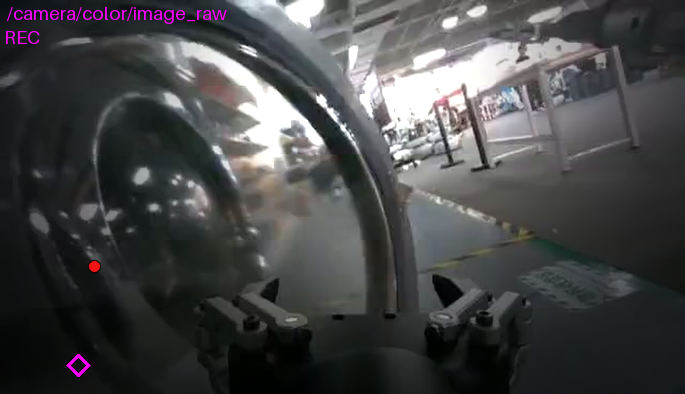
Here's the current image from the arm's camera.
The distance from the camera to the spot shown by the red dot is 31.9 cm.
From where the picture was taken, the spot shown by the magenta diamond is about 28.0 cm away.
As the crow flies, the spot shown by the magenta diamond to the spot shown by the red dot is 8.4 cm.
